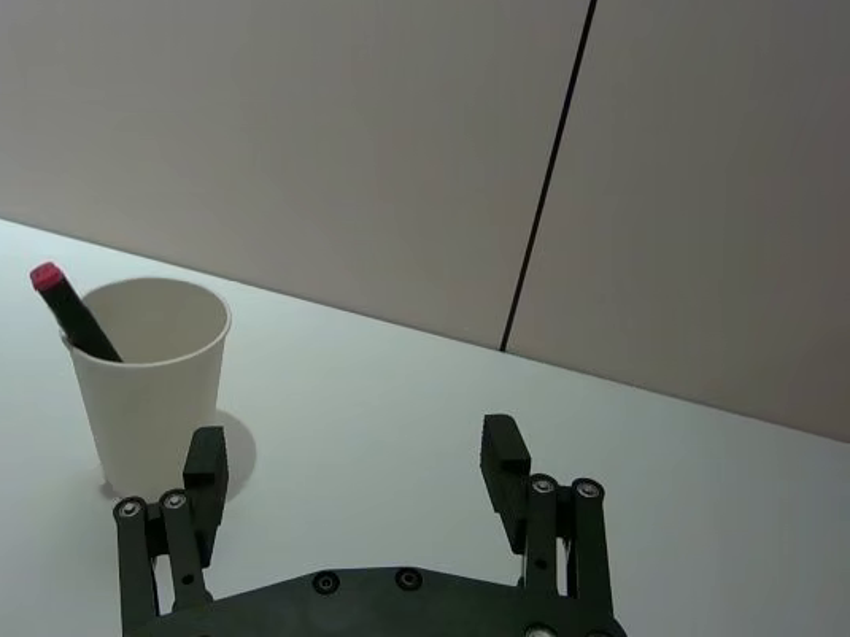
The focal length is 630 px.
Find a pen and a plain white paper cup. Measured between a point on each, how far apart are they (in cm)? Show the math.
Pen: pixel (75, 318), depth ~ 30.7 cm
Plain white paper cup: pixel (167, 326), depth ~ 38.5 cm
Offset across the image ~ 2.7 cm
Depth offset = 38.5 - 30.7 = 7.8 cm
Distance = sqrt(offset across the image**2 + depth offset**2) = sqrt(2.7**2 + 7.8**2) = 8.3 cm
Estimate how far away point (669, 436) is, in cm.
46.8
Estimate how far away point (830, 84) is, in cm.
37.8
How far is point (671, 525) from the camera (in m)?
0.398
